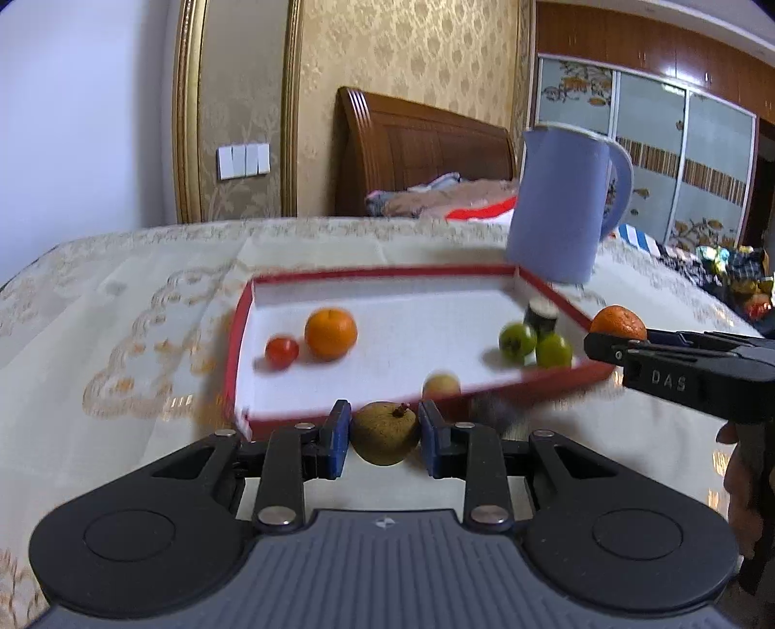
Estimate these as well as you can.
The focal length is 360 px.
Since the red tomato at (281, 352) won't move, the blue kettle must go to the left in the image to meet it.
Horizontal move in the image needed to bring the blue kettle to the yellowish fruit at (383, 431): left.
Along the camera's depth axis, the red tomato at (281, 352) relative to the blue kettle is closer.
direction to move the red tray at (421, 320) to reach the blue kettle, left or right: right
